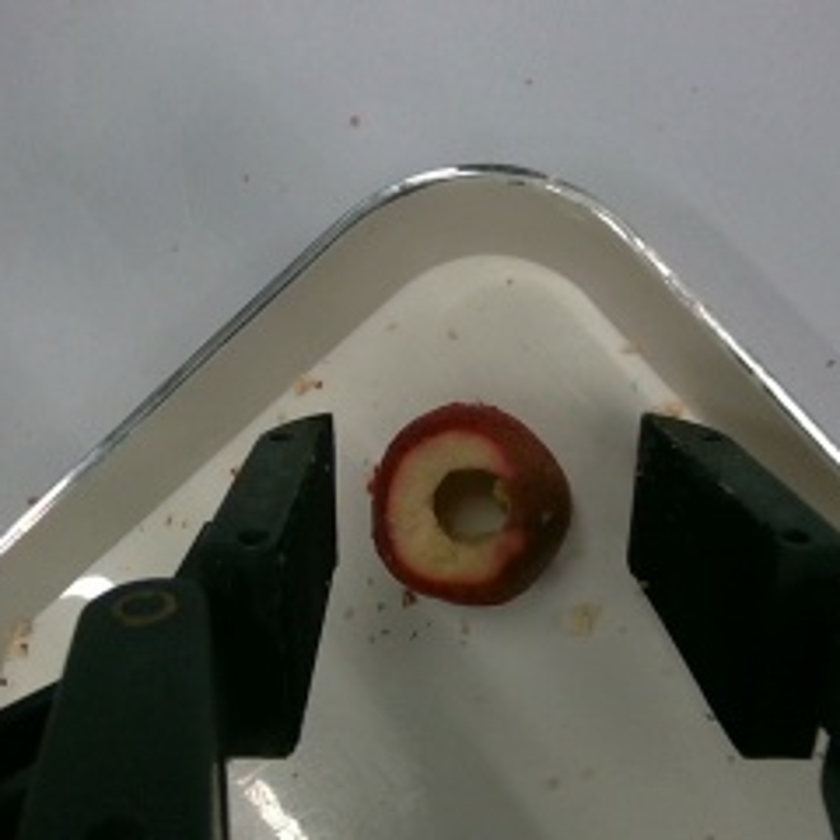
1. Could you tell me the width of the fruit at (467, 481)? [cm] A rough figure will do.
About 3 cm
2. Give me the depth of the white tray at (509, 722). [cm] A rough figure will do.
About 12 cm
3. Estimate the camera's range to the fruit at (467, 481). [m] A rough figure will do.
About 0.11 m
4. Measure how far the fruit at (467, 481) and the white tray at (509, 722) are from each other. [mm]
About 42 mm
